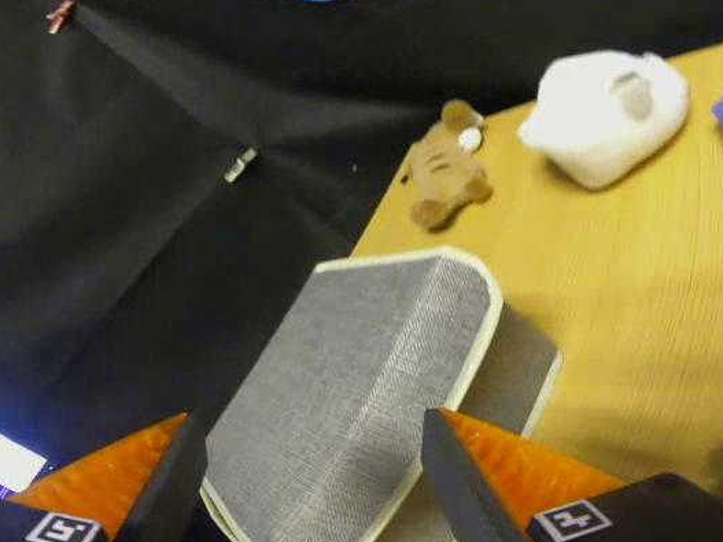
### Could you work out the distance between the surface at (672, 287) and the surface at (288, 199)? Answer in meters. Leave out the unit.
1.028

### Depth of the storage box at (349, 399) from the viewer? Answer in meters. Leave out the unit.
0.278

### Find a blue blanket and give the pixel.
not found

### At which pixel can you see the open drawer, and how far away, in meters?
no open drawer in view

